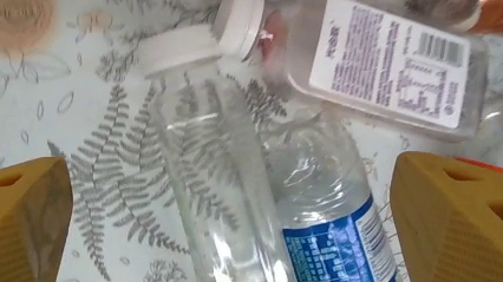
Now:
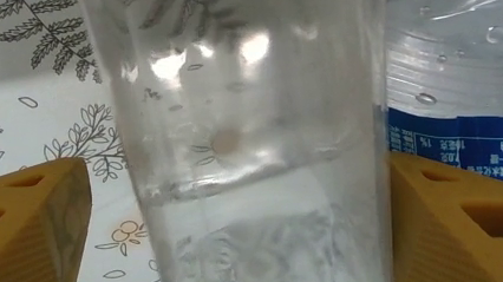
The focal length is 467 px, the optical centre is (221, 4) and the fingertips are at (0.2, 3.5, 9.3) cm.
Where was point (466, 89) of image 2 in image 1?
[307, 213]
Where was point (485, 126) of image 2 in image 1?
[320, 228]
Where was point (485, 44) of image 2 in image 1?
[307, 192]
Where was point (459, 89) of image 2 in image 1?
[304, 213]
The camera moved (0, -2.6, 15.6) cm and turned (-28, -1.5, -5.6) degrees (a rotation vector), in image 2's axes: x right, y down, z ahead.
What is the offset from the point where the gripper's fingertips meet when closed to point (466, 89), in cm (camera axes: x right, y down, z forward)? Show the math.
In image 1: (307, 213)
Lens distortion: small
Without the rotation = (307, 213) rotated by (28, 1.5, 5.6) degrees = (303, -20)
Parallax in x = 303 - 466 = -163 px
Pixels from centre = 303 - 221 = 82 px
Depth = (focal length * move right - pixels from centre * move ahead) / parallax = (467 * 0 - 82 * 15.6) / (-163) = (0 - 1279.2) / (-163) = -1279.2 / (-163) = 7.8 cm
Right of the camera = (x - centre x) * depth / focal length = (466 - 221) * 7.8 / 467 = 4.1 cm
Down from the camera = (y - centre y) * depth / focal length = (89 - 4) * 7.8 / 467 = 1.4 cm
Offset = (right, down, depth) - fingertips = (4.1, 1.4, 7.8) - (0.2, 3.5, 9.3) = (3.9, -2.1, -1.5) cm
Between the fingers? no
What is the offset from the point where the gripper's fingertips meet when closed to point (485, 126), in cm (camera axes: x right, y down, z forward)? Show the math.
In image 1: (320, 228)
Lens distortion: small
Without the rotation = (320, 228) rotated by (28, 1.5, 5.6) degrees = (313, -6)
Parallax in x = 313 - 485 = -172 px
Pixels from centre = 313 - 221 = 92 px
Depth = (focal length * move right - pixels from centre * move ahead) / parallax = (467 * 0 - 92 * 15.6) / (-172) = (0 - 1435.2) / (-172) = -1435.2 / (-172) = 8.3 cm
Right of the camera = (x - centre x) * depth / focal length = (485 - 221) * 8.3 / 467 = 4.7 cm
Down from the camera = (y - centre y) * depth / focal length = (126 - 4) * 8.3 / 467 = 2.2 cm
Offset = (right, down, depth) - fingertips = (4.7, 2.2, 8.3) - (0.2, 3.5, 9.3) = (4.5, -1.3, -1.0) cm
Between the fingers? maybe
